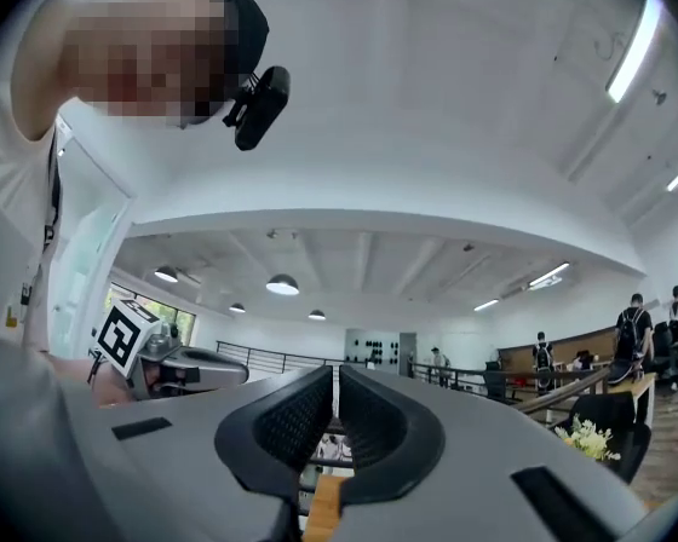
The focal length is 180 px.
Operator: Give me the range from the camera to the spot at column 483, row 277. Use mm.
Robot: 4303 mm or so.
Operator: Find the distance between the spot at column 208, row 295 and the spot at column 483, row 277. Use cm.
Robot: 739 cm
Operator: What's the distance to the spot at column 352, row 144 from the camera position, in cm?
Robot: Roughly 143 cm from the viewpoint.
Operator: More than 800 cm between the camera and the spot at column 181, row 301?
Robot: No.
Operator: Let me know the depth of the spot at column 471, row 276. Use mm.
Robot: It's 4353 mm away.
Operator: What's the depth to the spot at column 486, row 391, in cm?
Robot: 242 cm.
